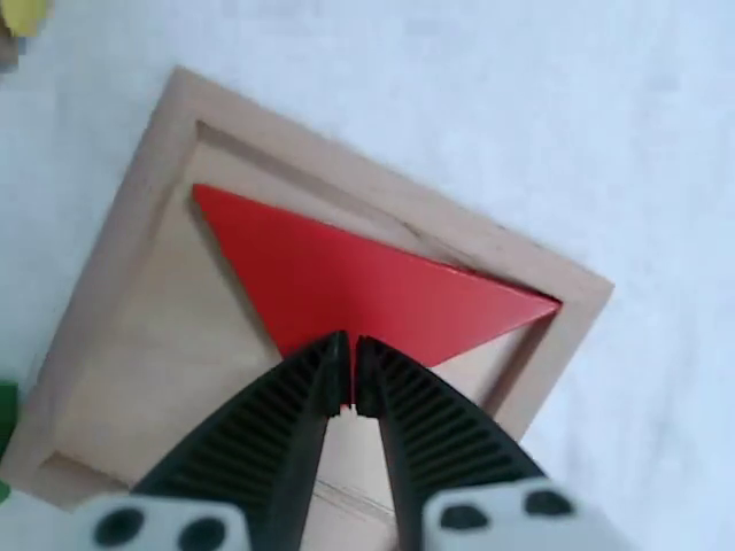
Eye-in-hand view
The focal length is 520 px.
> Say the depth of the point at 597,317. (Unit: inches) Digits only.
5.5
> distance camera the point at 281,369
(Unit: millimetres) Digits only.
112
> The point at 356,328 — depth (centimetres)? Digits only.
13.7
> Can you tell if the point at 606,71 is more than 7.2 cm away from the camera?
Yes
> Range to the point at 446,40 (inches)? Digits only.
5.1
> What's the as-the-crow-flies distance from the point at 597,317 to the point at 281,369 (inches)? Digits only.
3.4
